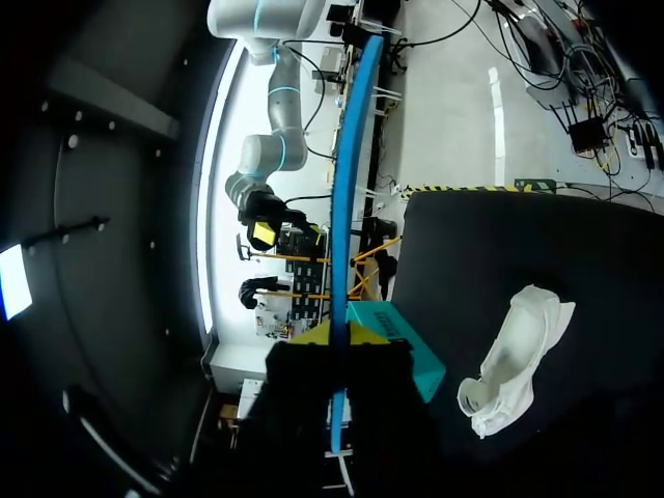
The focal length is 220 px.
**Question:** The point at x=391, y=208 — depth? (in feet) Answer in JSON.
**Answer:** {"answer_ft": 8.8}

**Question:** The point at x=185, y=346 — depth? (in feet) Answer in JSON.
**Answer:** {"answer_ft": 8.3}

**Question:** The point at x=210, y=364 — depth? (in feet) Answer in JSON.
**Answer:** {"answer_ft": 8.6}

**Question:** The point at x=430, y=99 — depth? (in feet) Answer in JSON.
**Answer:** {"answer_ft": 5.7}

